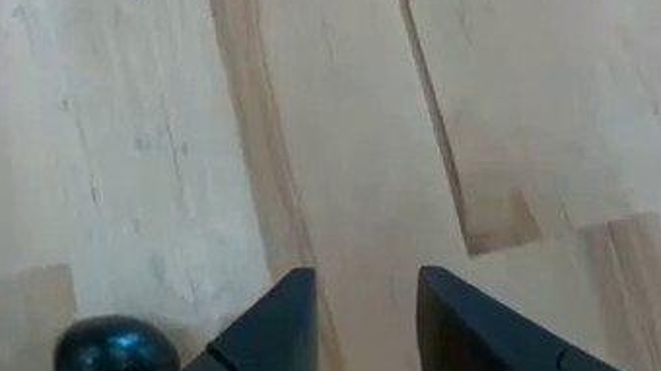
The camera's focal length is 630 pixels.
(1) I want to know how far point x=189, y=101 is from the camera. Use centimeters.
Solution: Depth: 14.7 cm.
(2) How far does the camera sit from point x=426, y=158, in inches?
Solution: Estimated at 5.8 in.
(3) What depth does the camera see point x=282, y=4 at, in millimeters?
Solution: About 151 mm.
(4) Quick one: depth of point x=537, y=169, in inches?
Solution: Approximately 5.8 in.
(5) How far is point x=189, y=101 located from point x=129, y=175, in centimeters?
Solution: I get 2.2 cm.
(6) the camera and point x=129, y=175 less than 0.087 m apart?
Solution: no
